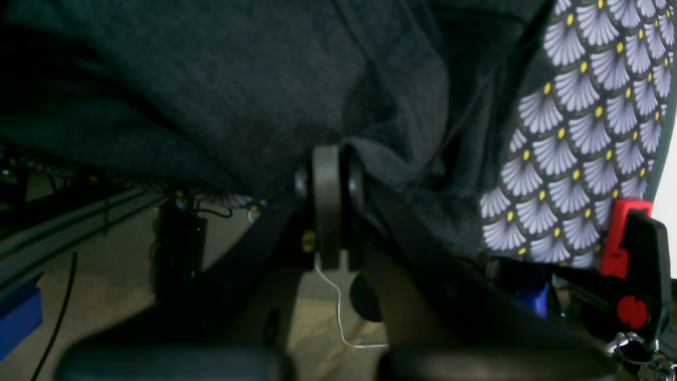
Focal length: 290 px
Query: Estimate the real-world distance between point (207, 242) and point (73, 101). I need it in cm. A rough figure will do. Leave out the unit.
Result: 77
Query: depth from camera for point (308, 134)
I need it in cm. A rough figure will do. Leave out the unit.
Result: 14
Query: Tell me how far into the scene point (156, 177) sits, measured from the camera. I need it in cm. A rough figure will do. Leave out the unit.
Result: 14
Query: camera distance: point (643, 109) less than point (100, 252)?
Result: yep
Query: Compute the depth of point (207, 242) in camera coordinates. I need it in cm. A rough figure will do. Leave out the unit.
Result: 83
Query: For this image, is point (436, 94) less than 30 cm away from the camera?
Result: yep
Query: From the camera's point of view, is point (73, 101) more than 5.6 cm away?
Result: yep
